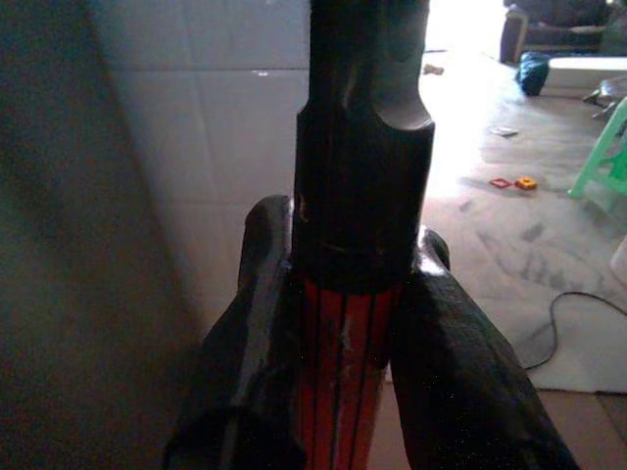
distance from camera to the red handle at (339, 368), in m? 0.079 meters
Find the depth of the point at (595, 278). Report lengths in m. 1.233 meters
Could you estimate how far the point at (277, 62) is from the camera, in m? 0.565 meters
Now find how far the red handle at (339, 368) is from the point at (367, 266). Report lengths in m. 0.025 meters
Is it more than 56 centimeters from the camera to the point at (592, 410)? yep
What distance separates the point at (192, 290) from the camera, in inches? 33.1 inches
